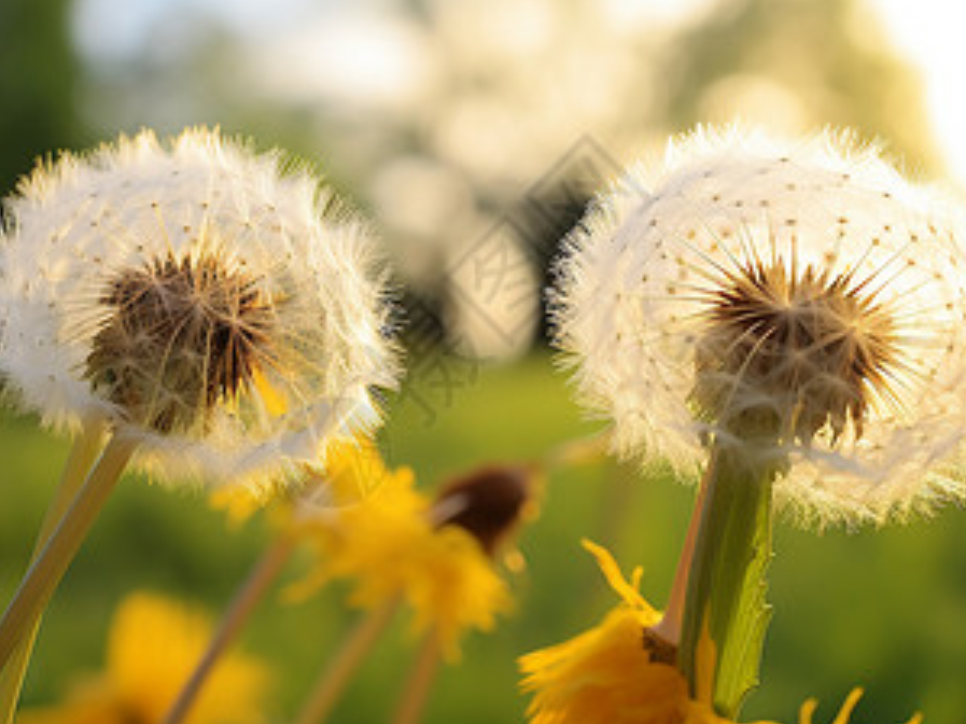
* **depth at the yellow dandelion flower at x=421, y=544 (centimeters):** 23.5
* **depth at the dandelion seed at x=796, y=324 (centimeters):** 17.9
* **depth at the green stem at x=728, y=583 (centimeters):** 16.4
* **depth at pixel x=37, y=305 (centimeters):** 19.3
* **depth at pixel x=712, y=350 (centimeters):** 18.0
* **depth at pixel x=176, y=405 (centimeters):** 18.1
